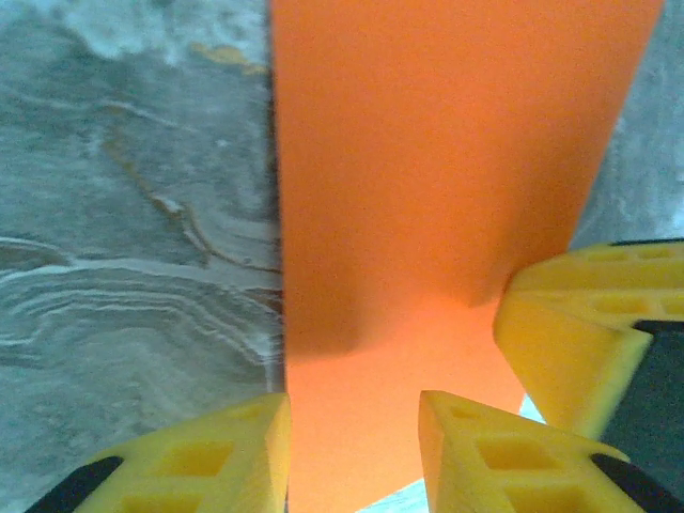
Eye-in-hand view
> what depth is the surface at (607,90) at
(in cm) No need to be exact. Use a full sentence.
By my estimate, the surface at (607,90) is 11 centimetres from the camera.
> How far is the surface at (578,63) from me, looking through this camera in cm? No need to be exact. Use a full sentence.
From where the picture was taken, the surface at (578,63) is about 10 centimetres away.
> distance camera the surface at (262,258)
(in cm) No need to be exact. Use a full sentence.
The surface at (262,258) is at a depth of 8 centimetres.
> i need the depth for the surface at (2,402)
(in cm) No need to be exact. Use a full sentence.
From the viewpoint of this photo, the surface at (2,402) is 7 centimetres away.
